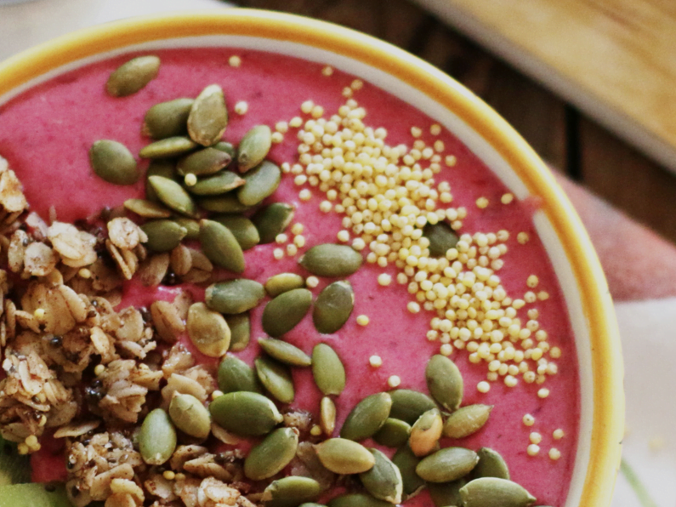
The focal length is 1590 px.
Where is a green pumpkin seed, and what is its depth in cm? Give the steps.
Position in the image: (494, 497)
Edges: (462, 492), (531, 504)
Span in the image = √((531 - 462)² + (504 - 492)²) = 70 px
Real span ≈ 1.2 cm
Depth = focal length · real span / span in the image = 1590 · 1.2 / 70 = 27.3 cm
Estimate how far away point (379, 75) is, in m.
0.297
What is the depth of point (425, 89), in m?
0.295
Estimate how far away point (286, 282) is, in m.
0.286
